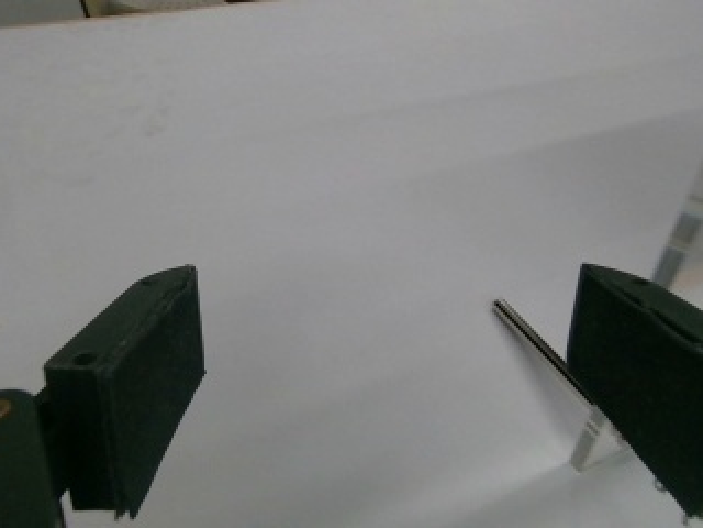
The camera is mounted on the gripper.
### Is it more than 9 cm from the camera to the peg at (532, 335)?
yes

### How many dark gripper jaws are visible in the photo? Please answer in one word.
Two

### i need the depth for the spot at (370, 383)
Use centimeters.
17.9 cm

### Can you estimate how far the spot at (370, 383) is from the peg at (532, 335)? Use centimeters.
7.0 cm

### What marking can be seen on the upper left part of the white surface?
There are faint greyish smudges on that part of the white surface.

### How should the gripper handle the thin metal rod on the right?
The gripper should align its jaws on either side of the rod and close gently, taking care not to knock the clear piece at its end.

